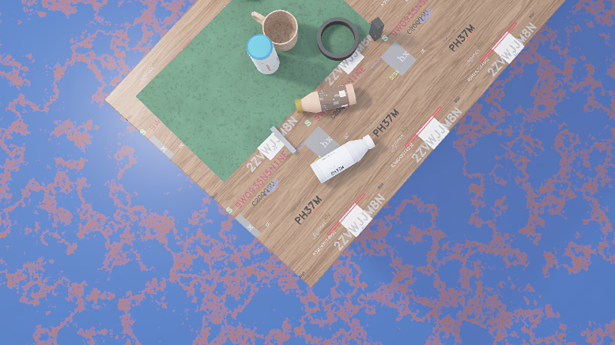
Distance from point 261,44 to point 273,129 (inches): 7.9
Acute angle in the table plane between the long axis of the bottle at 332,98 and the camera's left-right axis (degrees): 13
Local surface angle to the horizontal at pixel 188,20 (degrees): 0
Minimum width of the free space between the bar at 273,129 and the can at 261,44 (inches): 4.6
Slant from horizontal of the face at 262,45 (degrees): 0
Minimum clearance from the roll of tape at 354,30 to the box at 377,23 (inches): 1.0
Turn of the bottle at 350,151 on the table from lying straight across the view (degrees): 31
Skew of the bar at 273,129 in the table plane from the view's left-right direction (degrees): 48
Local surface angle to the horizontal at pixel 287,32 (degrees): 0
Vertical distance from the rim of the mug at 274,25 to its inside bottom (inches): 2.6
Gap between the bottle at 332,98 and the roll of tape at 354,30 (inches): 2.4
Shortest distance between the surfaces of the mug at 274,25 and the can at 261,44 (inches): 0.2
